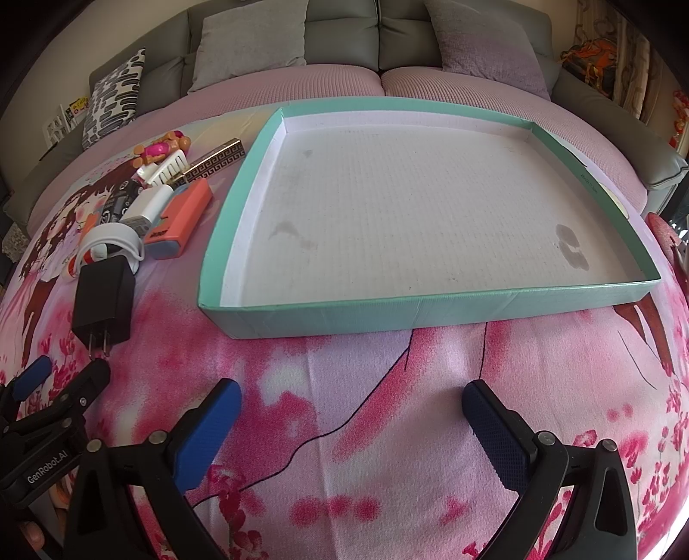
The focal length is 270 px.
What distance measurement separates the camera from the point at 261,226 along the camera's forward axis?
157 mm

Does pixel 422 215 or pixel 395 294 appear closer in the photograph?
pixel 395 294

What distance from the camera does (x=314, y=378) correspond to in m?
0.11

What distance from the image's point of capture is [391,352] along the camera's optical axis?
0.11 meters

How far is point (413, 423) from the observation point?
97mm

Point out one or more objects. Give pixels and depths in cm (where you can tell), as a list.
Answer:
- shallow teal tray (431, 308): 9.8 cm
- charger (103, 300)

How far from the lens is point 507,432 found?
66 mm

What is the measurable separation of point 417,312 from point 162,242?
0.16 meters

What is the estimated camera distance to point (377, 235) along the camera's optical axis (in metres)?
0.15

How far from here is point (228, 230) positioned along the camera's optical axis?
0.13 m

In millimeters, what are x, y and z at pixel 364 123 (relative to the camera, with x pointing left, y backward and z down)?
(-15, -227, -187)

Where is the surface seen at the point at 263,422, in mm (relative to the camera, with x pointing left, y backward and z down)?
(36, -100, 50)

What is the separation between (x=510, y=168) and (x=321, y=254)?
0.644 ft

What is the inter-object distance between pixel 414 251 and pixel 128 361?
0.18 meters

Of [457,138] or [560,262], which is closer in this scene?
[560,262]

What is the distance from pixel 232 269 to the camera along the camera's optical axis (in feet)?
0.42

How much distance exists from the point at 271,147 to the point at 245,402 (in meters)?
0.20

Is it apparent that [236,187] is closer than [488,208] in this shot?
Yes
